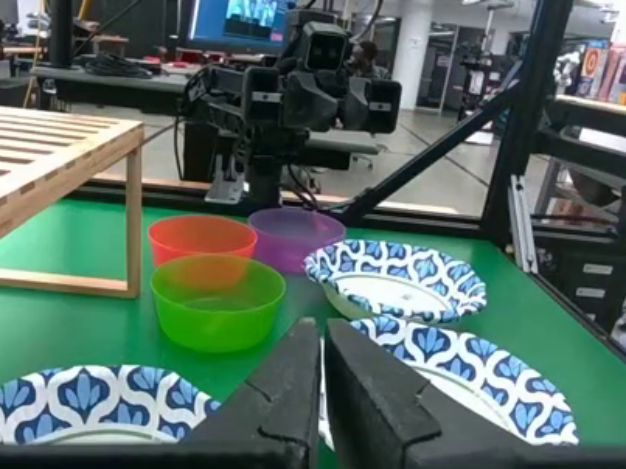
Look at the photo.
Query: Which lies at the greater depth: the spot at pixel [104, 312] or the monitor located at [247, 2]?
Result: the monitor located at [247, 2]
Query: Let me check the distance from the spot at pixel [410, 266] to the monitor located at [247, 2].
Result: about 0.843m
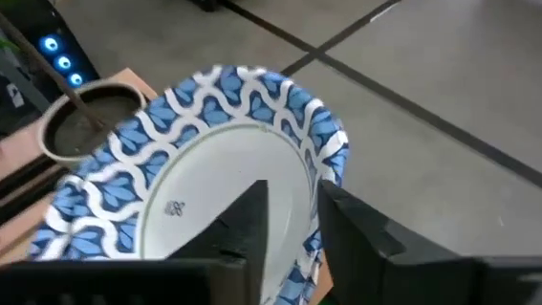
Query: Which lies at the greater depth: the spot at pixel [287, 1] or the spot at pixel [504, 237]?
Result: the spot at pixel [287, 1]
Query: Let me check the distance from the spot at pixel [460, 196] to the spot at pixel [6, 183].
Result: about 1.430m
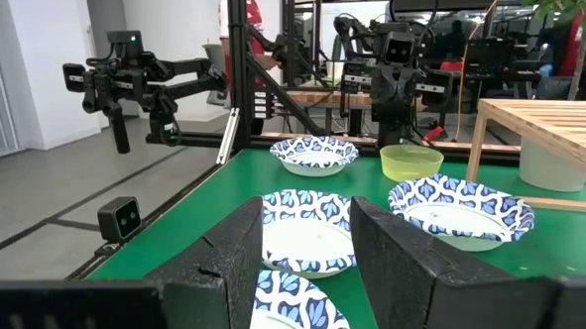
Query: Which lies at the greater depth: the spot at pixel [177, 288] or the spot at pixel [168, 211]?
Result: the spot at pixel [168, 211]
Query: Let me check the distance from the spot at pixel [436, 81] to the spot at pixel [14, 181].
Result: about 3.342m
